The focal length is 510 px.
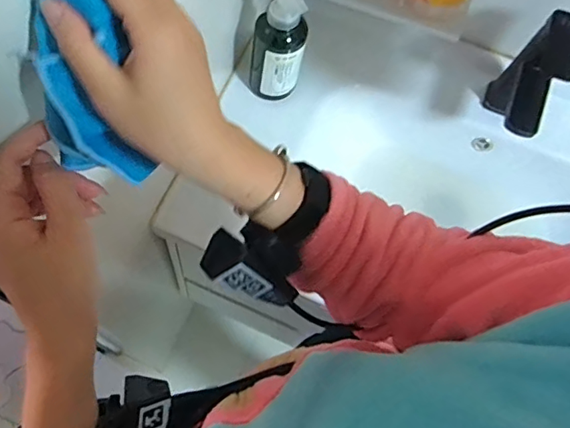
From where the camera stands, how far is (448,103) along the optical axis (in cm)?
83.0

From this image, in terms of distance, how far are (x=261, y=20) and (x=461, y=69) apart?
0.36 metres

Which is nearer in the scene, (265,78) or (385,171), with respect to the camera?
(265,78)

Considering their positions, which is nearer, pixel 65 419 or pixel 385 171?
pixel 65 419

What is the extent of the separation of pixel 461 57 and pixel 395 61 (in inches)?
4.00

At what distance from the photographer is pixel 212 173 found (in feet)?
1.00

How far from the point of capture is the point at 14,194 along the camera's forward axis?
0.928 feet

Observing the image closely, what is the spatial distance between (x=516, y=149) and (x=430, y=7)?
0.28m

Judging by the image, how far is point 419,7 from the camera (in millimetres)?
692

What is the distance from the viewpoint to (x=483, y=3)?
81.9 centimetres

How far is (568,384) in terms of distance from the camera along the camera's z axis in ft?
0.73

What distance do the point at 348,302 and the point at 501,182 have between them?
23.42 inches

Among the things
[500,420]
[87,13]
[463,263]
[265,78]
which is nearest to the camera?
[500,420]

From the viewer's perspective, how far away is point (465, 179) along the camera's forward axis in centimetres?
89.3

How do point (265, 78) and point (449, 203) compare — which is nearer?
point (265, 78)

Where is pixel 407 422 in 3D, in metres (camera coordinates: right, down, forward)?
(0.055, 0.094, 0.250)

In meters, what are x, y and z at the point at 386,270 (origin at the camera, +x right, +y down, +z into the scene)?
(0.067, 0.037, 0.359)

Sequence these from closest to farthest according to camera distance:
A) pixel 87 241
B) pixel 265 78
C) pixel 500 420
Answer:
pixel 500 420 → pixel 87 241 → pixel 265 78

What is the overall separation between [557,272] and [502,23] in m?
0.67

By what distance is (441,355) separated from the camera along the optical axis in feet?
0.92

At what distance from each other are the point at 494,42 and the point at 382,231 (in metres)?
0.61

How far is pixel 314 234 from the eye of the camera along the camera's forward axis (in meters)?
0.34

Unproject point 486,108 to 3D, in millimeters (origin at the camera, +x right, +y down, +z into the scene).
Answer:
(313, -169, 827)
